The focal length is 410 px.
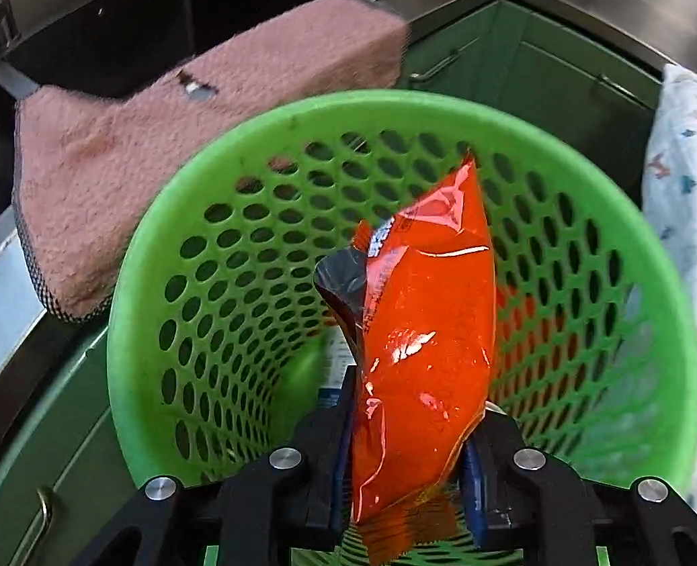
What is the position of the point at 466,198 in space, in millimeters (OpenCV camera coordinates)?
(29, -21, 99)

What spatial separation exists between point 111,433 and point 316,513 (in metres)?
0.273

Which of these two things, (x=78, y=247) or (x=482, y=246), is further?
(x=78, y=247)

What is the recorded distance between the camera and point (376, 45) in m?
0.319

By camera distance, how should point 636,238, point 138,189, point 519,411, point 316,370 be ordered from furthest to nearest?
1. point 316,370
2. point 519,411
3. point 138,189
4. point 636,238

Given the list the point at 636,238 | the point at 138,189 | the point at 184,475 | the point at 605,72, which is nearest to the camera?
the point at 184,475

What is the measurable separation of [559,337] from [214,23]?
638mm

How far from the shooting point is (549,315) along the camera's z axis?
259 mm

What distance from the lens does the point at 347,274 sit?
124 mm

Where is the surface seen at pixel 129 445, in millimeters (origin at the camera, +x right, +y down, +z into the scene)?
(-76, 54, 119)

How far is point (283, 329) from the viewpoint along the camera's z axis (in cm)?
33.1

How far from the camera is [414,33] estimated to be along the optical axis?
373mm

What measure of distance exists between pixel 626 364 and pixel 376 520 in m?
0.177

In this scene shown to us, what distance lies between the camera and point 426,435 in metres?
0.083

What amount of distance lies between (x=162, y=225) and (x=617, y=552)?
191 mm

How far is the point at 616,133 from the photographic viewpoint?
23.76 inches

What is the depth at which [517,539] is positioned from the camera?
0.062 meters

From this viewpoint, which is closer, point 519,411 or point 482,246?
point 482,246

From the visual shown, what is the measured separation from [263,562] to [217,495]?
27mm

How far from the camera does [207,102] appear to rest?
0.250m

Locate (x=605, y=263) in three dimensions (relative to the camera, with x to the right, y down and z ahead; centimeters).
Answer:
(14.7, -1.1, 20.6)

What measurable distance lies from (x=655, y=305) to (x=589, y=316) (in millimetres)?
53

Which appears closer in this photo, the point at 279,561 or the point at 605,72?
the point at 279,561
